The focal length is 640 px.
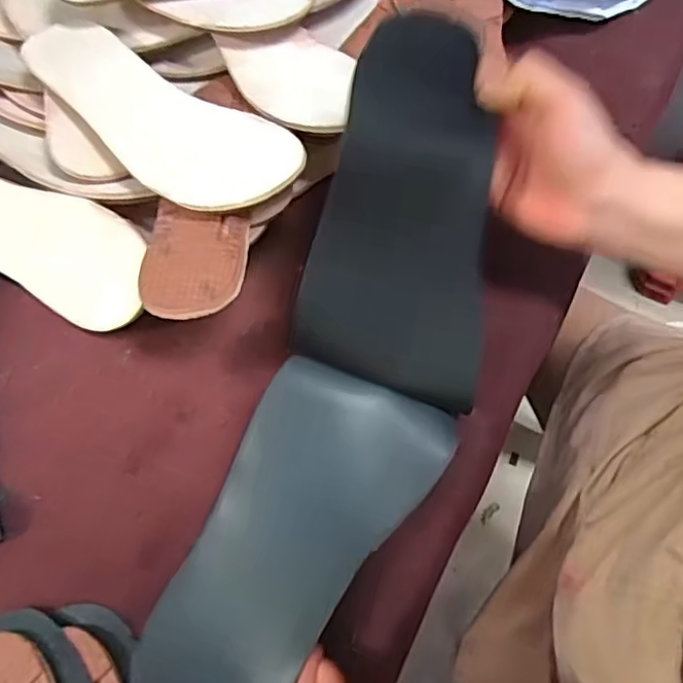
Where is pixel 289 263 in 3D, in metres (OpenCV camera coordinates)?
(-0.037, -0.055, 0.450)

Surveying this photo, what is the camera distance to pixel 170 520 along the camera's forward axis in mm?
388

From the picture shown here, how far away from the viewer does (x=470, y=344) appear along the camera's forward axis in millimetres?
391

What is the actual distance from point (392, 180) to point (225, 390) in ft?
0.558

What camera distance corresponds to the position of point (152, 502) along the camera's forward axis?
39.3cm

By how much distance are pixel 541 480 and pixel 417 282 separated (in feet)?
0.771

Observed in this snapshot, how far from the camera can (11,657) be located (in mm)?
341

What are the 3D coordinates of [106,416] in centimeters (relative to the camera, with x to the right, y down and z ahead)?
(-15.2, 4.8, 41.4)

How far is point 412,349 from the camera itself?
0.382 meters

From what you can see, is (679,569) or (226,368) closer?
(679,569)

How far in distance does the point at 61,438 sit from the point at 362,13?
1.344ft

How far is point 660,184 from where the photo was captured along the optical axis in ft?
1.108

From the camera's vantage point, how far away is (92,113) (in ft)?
1.370

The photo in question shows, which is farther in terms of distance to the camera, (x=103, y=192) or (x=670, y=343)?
(x=670, y=343)

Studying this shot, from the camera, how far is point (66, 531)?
0.387m

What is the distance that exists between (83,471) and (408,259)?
9.50 inches

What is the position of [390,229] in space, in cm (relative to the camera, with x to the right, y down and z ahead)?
(2.8, -6.5, 37.3)

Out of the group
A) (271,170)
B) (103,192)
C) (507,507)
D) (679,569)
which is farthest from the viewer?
(507,507)

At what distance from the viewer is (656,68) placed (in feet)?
1.656

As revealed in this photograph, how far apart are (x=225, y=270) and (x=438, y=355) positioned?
5.33 inches

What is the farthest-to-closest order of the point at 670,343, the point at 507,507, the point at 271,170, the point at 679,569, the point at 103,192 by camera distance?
1. the point at 507,507
2. the point at 670,343
3. the point at 103,192
4. the point at 271,170
5. the point at 679,569

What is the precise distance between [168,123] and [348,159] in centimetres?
13.7

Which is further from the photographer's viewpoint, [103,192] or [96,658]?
[103,192]
